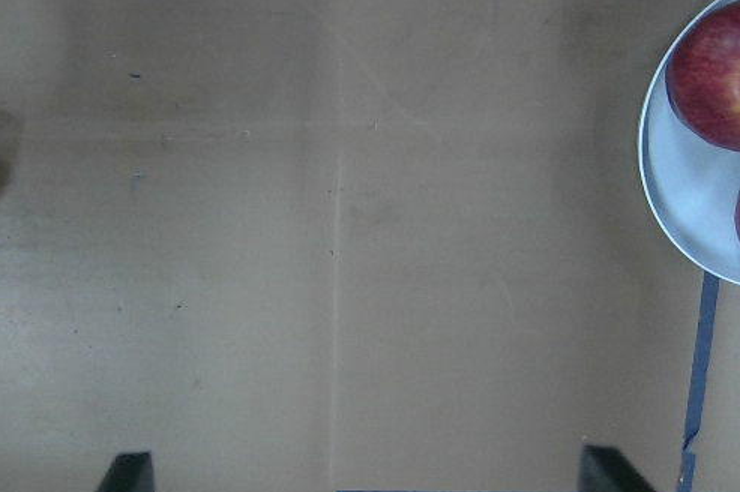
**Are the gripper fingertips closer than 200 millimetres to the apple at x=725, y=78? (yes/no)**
no

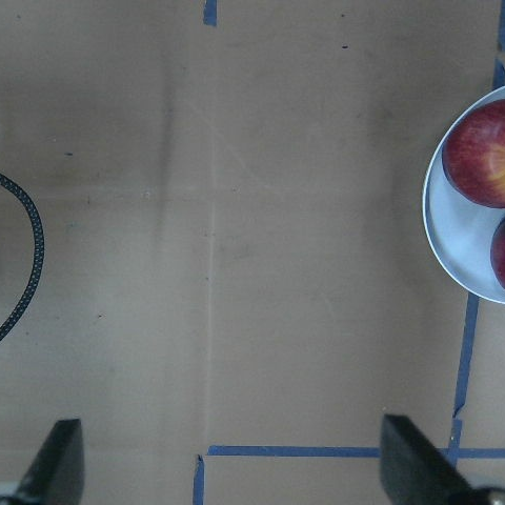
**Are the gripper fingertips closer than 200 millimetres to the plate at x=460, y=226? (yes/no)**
no

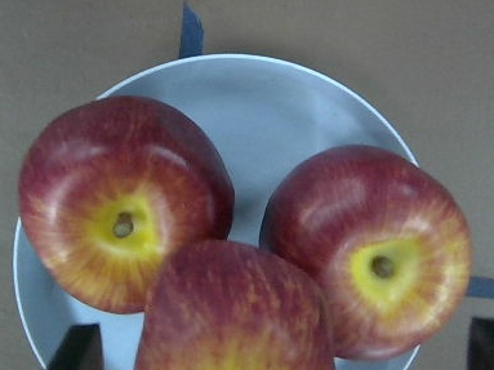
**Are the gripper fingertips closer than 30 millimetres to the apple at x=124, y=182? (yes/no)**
no

